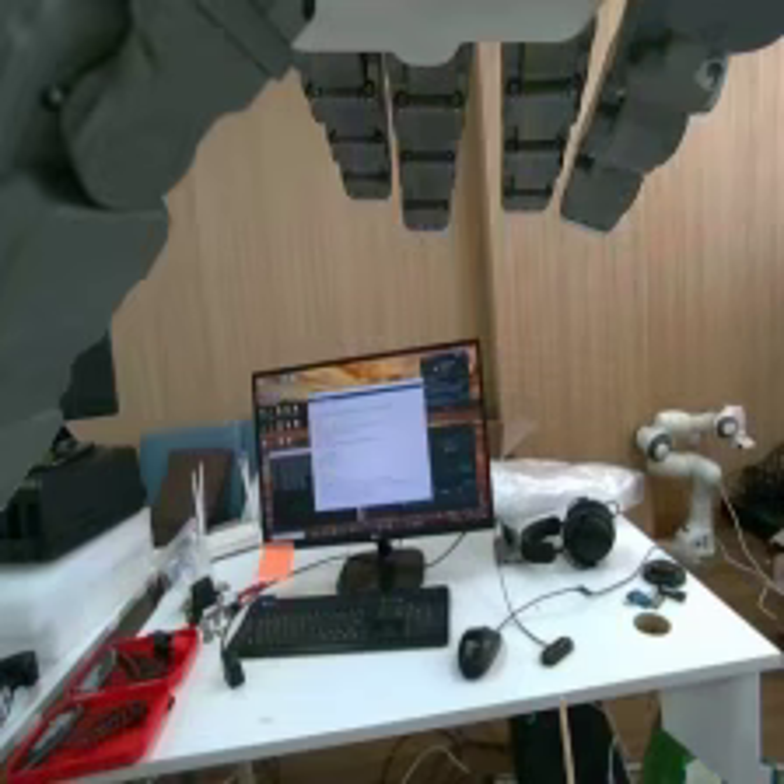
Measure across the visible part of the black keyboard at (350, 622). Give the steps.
True size ≈ 41.8 cm
Edge pixels: (238, 628), (445, 617)
Size in the image = √((445 − 238)² + (628 − 617)²) = 207 px
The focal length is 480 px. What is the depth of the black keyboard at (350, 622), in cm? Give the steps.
Depth = focal length × true size / size in the image = 480 × 41.8 / 207 = 96.9 cm
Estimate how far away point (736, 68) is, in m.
2.471
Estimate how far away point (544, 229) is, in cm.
245.8
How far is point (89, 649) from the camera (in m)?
1.016
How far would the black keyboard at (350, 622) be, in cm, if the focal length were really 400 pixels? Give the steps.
Depth = focal length × true size / size in the image = 400 × 41.8 / 207 = 80.8 cm
